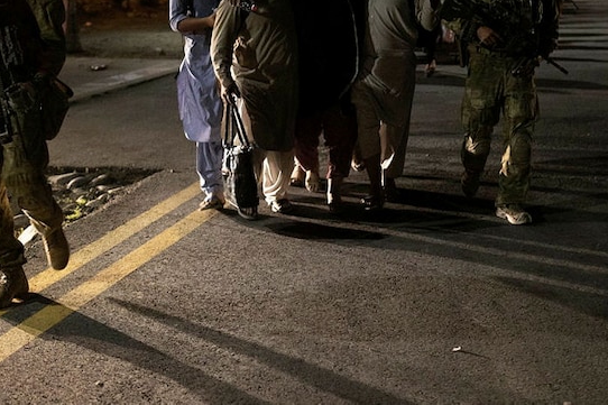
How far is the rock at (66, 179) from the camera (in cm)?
742.2
